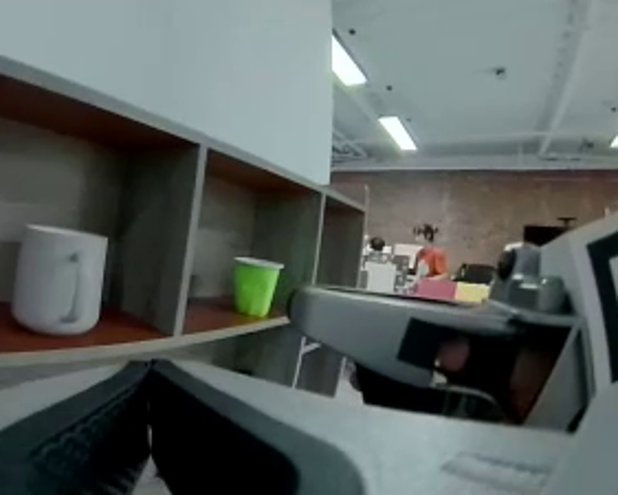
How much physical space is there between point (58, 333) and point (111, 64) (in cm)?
33.6

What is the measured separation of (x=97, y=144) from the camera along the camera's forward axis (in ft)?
1.069

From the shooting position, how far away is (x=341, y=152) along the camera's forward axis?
551.9 centimetres

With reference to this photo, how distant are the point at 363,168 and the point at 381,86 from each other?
2.173 m

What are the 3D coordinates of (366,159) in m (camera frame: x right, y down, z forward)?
(0.986, -1.418, 5.719)

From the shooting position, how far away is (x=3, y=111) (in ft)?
0.650

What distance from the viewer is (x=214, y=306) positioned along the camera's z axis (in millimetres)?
489

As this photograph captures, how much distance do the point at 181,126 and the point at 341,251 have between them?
0.596 m

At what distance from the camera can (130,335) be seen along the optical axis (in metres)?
0.287

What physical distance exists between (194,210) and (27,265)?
17.0 cm

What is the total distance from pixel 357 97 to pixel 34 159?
3714 mm

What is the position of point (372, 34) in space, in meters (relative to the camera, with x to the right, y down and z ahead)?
(0.650, -1.704, 2.595)

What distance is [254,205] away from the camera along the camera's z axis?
63.9cm

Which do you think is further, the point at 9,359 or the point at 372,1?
the point at 372,1

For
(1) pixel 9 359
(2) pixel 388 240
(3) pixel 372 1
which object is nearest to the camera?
(1) pixel 9 359

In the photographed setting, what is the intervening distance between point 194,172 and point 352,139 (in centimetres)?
509.8

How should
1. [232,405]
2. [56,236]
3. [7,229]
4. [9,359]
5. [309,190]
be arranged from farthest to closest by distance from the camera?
[309,190] → [7,229] → [56,236] → [9,359] → [232,405]

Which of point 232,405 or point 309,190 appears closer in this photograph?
point 232,405

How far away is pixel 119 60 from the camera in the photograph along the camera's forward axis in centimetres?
33.8

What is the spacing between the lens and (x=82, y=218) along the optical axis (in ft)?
1.063

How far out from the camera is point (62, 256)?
21.6 cm

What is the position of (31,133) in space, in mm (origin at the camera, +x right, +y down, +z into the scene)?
(-282, -120, 249)

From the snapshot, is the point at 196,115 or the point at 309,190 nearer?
the point at 196,115
